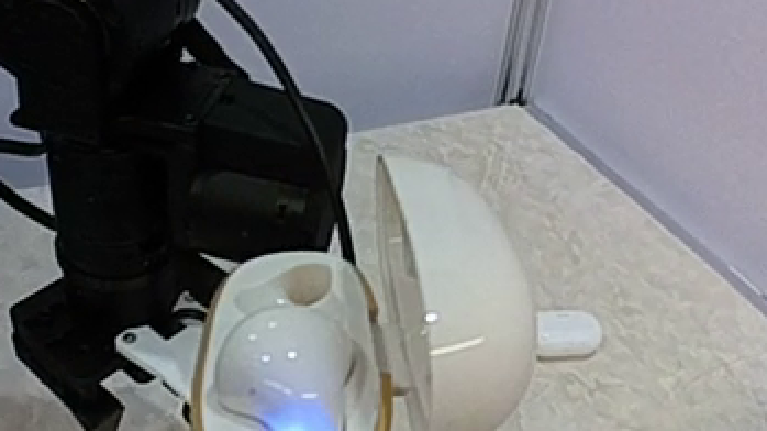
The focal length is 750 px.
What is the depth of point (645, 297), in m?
0.584
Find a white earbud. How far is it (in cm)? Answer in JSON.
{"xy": [288, 357], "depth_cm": 7.6}
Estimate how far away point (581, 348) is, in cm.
52.1
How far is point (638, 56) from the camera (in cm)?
72.7
